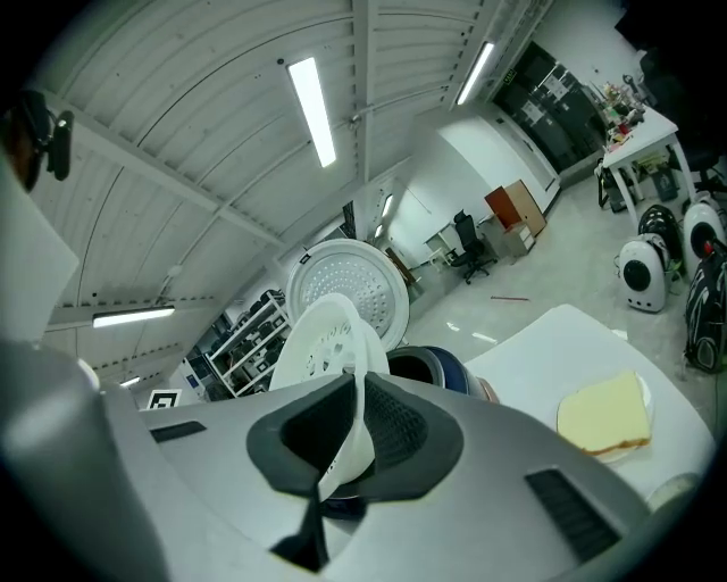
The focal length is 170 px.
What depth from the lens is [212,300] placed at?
2919 mm

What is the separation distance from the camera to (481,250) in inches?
99.20

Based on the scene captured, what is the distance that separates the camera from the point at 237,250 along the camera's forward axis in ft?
8.18

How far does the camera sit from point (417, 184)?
3.52 metres

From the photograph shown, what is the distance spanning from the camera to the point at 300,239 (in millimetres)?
3108

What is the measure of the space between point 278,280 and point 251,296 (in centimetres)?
173.0

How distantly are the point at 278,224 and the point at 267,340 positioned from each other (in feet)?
6.62

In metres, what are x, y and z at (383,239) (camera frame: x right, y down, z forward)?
(0.673, -1.439, 4.944)

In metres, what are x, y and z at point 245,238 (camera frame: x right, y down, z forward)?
(-1.832, -0.797, 2.396)

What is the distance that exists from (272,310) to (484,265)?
12.451 ft

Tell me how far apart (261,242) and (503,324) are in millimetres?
3649

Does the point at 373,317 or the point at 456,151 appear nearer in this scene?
the point at 373,317

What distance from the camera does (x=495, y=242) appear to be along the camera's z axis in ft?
7.70

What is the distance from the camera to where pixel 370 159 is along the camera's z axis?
2686mm

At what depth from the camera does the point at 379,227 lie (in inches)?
190.01

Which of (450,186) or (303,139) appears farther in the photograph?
(450,186)

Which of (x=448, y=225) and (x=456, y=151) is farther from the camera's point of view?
(x=448, y=225)
